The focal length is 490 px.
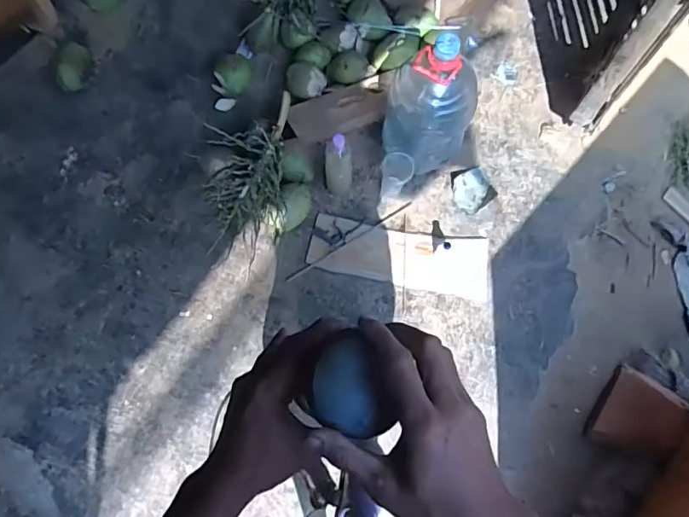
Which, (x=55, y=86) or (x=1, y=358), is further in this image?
(x=55, y=86)

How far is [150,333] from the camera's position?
135.4cm

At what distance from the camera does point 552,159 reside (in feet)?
4.934

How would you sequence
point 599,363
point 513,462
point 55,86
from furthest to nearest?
point 55,86
point 599,363
point 513,462

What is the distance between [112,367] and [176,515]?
1.069m

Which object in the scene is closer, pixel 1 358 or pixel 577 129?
pixel 1 358

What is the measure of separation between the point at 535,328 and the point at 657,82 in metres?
0.895

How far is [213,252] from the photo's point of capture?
4.511 feet

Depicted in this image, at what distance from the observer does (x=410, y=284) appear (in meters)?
1.399

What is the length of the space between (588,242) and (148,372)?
4.329 ft

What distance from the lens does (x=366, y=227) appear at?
1.433 meters

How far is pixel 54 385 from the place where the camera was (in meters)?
1.309

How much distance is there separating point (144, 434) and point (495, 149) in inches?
51.50

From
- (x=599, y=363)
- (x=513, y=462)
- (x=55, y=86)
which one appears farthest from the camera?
(x=55, y=86)

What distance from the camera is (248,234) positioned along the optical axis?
1.368 meters

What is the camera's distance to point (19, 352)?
1.335m

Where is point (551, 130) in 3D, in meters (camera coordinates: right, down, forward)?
(0.649, -0.400, 1.530)

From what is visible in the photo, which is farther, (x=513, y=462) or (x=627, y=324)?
(x=627, y=324)

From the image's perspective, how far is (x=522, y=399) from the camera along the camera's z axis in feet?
4.370

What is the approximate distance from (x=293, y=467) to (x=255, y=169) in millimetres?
1019

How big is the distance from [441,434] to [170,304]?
1.181 m

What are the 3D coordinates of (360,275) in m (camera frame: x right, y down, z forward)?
(0.046, 0.048, 1.411)

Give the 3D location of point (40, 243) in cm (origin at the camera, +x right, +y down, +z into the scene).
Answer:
(-87.7, -4.3, 139.5)
